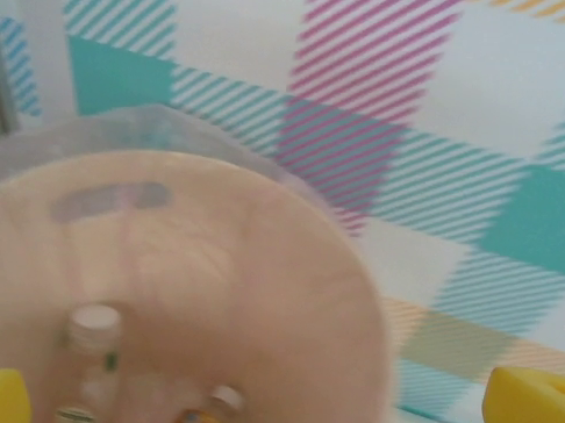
Tell me how far into the scene the bin at (270, 188) sits, measured from the camera. (Unit: inches)
12.8 inches

Checking: how far is point (138, 408) from my camera right now (inches)?
17.5 inches

I want to know how far point (316, 56) is from the camera. (Unit: inches)
12.1 inches

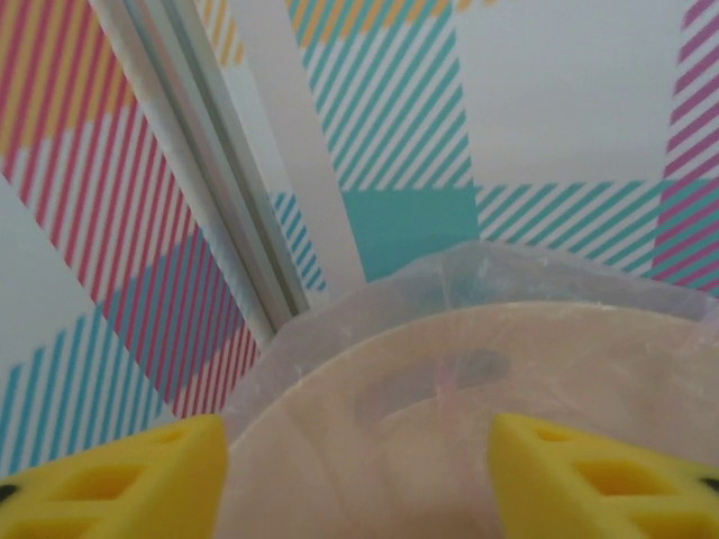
Tell me how far into the scene the metal post at (214, 180) sits, measured from the camera. (Unit: inches)
11.3 inches

Checking: how far is point (628, 140) from my camera right now (inches)?
7.8 inches

I want to know how far point (215, 21) is from the camera. (Unit: inches)
10.0 inches

